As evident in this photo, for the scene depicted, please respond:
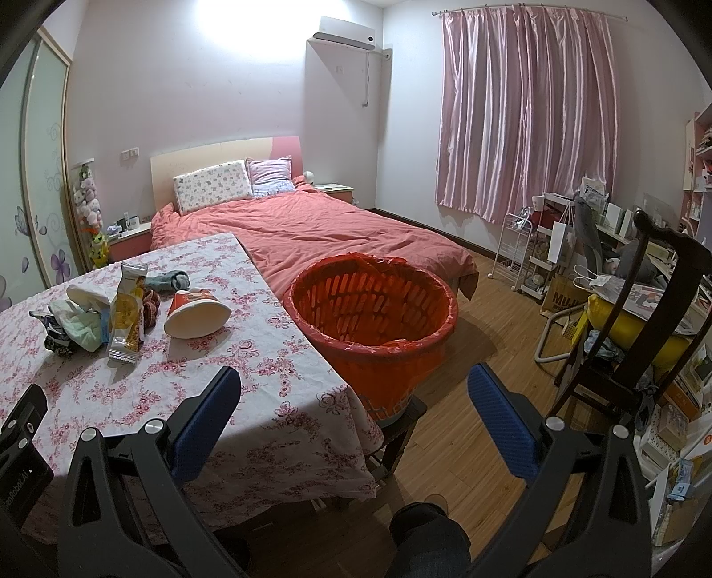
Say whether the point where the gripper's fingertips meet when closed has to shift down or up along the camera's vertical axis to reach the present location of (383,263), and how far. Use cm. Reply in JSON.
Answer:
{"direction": "up", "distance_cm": 8.5}

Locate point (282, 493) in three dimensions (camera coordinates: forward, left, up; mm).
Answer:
(261, 91, -253)

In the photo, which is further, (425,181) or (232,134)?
(425,181)

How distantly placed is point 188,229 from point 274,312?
1.53 metres

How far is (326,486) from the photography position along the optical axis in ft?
0.97

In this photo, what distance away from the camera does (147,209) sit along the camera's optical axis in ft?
5.92

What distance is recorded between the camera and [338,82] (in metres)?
2.37

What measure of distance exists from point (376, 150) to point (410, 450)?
3181mm

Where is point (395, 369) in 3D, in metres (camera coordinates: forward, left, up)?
(0.318, -0.047, -0.097)

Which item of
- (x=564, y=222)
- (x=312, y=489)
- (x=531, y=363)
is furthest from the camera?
(x=564, y=222)

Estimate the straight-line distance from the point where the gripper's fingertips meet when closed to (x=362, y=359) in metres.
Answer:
0.19

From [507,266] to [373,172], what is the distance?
6.425ft

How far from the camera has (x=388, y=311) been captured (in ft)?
1.84

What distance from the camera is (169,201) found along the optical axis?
6.047 feet

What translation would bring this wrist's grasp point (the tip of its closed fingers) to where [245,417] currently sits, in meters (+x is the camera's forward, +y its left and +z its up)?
(0.083, 0.100, -0.078)

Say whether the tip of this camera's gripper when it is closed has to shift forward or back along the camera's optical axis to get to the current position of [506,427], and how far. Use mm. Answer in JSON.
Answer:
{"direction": "back", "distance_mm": 58}

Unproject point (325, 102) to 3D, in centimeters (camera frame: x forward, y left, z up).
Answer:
(241.6, 32.3, 197.2)

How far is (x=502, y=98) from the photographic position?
1663 millimetres

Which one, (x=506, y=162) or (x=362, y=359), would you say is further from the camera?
(x=506, y=162)

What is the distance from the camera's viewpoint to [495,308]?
64.81 inches

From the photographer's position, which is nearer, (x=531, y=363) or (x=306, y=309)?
(x=306, y=309)

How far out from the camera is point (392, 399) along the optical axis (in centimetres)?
34.5

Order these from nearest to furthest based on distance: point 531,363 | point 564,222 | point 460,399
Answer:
point 460,399 → point 531,363 → point 564,222

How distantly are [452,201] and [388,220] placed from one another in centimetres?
120.1

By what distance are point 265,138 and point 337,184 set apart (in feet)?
3.31

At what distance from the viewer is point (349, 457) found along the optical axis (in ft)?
0.90

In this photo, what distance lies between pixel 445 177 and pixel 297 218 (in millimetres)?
1649
